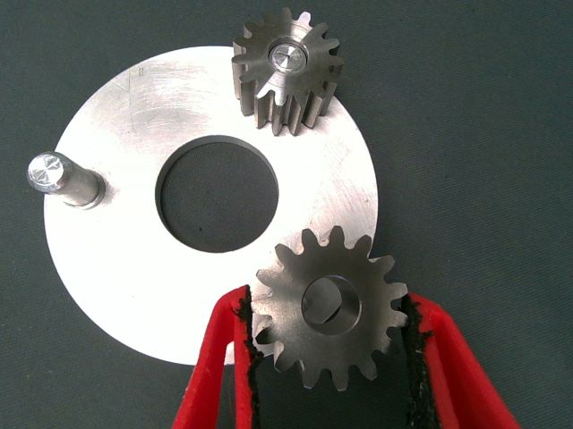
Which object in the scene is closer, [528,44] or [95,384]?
[95,384]

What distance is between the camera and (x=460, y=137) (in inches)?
6.50

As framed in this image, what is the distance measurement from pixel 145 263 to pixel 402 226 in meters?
0.11

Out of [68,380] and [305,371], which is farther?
[68,380]

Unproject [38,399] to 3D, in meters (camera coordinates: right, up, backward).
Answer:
(-0.096, -0.068, -0.129)

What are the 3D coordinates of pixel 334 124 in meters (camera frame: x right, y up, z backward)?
(0.018, 0.041, -0.152)

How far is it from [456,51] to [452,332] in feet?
0.50

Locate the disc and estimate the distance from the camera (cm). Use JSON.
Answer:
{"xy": [117, 268], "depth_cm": 13.3}

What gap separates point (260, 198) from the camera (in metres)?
0.15

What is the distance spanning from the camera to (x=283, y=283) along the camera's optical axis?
0.292 ft

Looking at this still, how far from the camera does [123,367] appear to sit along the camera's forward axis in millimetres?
134

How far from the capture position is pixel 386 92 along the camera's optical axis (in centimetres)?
16.5

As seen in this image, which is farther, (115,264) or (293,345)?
(115,264)

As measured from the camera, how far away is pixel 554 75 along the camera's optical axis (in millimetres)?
177

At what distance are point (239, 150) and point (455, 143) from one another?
0.10m

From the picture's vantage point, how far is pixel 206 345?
0.07 meters

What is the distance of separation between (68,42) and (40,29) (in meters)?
0.01

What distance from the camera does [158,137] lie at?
14.4 cm
